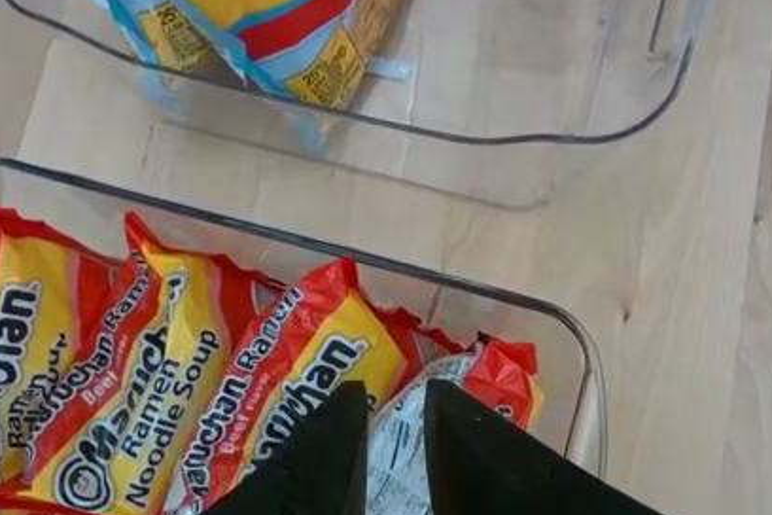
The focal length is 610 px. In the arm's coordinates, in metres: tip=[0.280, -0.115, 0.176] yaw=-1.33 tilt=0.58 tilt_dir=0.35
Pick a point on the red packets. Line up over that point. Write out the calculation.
Red packets: at (142, 394)
Going straight down, the gripper lands at: (387, 418)
Offset right in the picture: about -0.090 m
Offset up in the picture: about 0.009 m
Picture right, in the arm's axes = (cos(yaw), sin(yaw)) = (cos(-1.33), sin(-1.33)) = (0.238, -0.971)
Picture up, in the arm's axes = (-sin(yaw), cos(yaw)) = (0.971, 0.238)
Move = offset right * picture right + offset up * picture up = -0.090 * (0.238, -0.971) + 0.009 * (0.971, 0.238) = (-0.013, 0.090) m
Goal = tip + move = (0.280, -0.115) + (-0.013, 0.090) = (0.267, -0.025) m
Length of the move = sqrt((-0.013)^2 + 0.090^2) = 0.091 m
Lined up before the move (within 0.02 m)? 0.091 >= 0.02, so no
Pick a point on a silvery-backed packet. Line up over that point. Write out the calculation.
Silvery-backed packet: at (390, 498)
Going straight down, the gripper lands at: (387, 418)
Offset right in the picture: about 0.001 m
Offset up in the picture: about -0.026 m
Picture right, in the arm's axes = (cos(yaw), sin(yaw)) = (cos(-1.33), sin(-1.33)) = (0.238, -0.971)
Picture up, in the arm's axes = (-sin(yaw), cos(yaw)) = (0.971, 0.238)
Move = offset right * picture right + offset up * picture up = 0.001 * (0.238, -0.971) + (-0.026) * (0.971, 0.238) = (-0.025, -0.007) m
Goal = tip + move = (0.280, -0.115) + (-0.025, -0.007) = (0.255, -0.122) m
Length of the move = sqrt((-0.025)^2 + (-0.007)^2) = 0.026 m
Lined up before the move (within 0.02 m)? 0.026 >= 0.02, so no
